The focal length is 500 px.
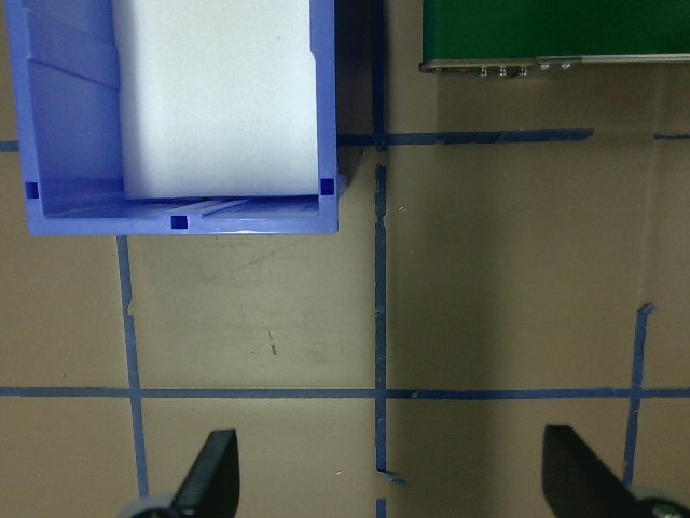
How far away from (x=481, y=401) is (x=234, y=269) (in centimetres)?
26.7

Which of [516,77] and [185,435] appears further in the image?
[185,435]

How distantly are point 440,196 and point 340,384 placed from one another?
20.2 cm

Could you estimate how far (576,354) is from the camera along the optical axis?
0.47 m

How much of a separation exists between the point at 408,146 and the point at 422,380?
0.22 metres

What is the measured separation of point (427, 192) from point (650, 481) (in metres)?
0.36

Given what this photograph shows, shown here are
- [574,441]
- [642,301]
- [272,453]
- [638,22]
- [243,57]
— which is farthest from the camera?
[272,453]

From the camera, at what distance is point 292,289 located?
46.8cm

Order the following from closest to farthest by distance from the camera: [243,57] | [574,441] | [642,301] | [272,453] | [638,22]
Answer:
[574,441], [638,22], [243,57], [642,301], [272,453]

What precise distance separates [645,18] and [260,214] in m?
0.30

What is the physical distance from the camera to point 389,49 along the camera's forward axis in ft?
1.40

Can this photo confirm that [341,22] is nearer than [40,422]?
Yes

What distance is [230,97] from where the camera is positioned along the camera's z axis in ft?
1.35

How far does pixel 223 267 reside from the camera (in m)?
0.47

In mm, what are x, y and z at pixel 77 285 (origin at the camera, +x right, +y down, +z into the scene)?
(-261, 25, 478)

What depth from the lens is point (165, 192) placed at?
0.42m

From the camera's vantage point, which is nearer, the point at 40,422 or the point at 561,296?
the point at 561,296

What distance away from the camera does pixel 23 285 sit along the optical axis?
480mm

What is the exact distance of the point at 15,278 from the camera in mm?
480

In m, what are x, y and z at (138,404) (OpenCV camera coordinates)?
(-0.210, 0.144, 0.497)

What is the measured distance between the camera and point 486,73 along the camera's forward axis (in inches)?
14.46

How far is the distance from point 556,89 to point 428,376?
0.28m

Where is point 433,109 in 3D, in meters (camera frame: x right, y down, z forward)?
(0.073, -0.130, 0.433)
